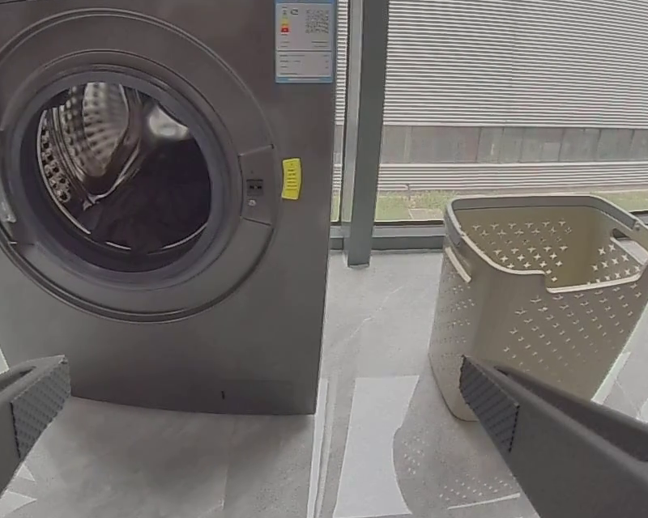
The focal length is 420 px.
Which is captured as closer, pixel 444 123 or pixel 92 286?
pixel 92 286

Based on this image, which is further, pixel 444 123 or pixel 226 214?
pixel 444 123

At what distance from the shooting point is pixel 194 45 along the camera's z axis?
0.41 meters

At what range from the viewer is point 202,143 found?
0.48m

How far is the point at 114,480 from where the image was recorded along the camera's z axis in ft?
2.05

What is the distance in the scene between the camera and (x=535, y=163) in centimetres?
125.2

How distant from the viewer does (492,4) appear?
0.95 m

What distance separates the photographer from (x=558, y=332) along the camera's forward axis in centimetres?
67.0

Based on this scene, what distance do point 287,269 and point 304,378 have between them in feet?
0.74

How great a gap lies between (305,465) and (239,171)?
0.50 metres

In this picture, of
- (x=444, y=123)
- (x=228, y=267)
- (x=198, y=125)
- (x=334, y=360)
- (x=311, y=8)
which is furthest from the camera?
(x=444, y=123)

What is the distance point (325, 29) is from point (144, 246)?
42.8 cm

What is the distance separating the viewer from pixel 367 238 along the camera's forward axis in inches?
46.34

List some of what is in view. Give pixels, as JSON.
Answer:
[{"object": "machine", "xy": [140, 161]}]

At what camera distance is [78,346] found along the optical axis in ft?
2.13

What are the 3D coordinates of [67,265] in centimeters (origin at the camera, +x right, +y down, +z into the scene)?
(-37.7, 2.6, 56.4)

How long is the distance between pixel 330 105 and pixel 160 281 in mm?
346

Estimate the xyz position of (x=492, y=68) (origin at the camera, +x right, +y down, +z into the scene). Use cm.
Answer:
(48.1, -49.6, 105.2)
